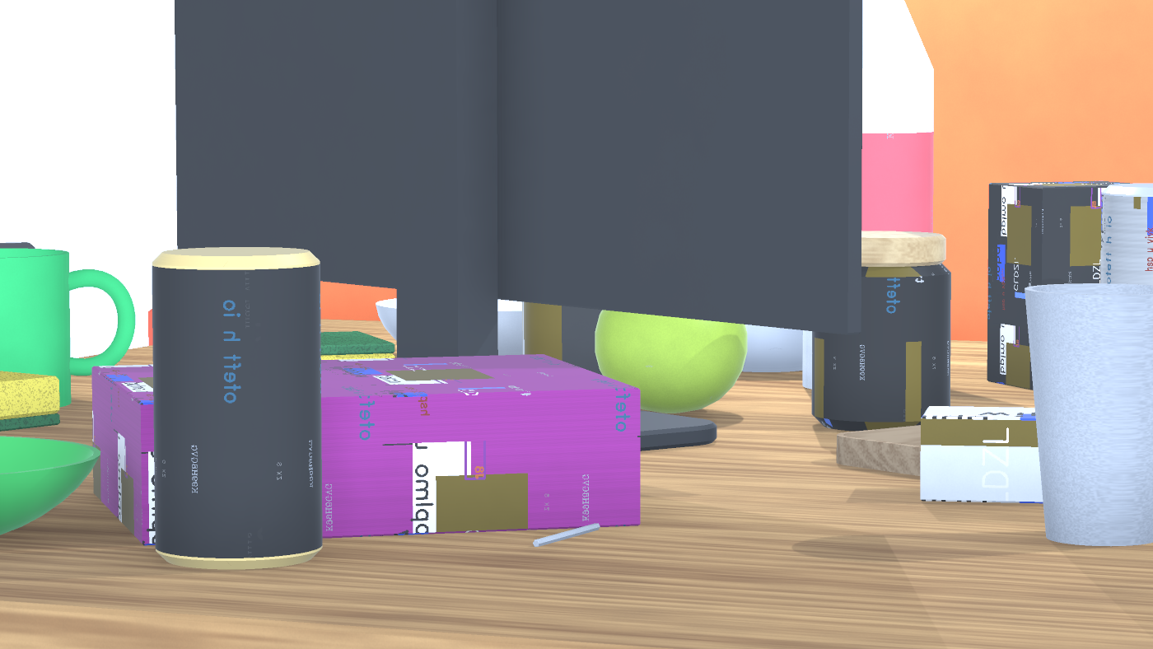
estimated 3D distance, the cup at (1094, 410) to the mug at (48, 315) (metres): 0.73
estimated 3D distance, the can at (237, 407) to the jar at (890, 338) (metres): 0.54
estimated 3D distance, the spot at (50, 293) to the spot at (19, 443) (metres): 0.42
estimated 3D distance, the spot at (7, 426) to the spot at (430, 43) (metres): 0.30
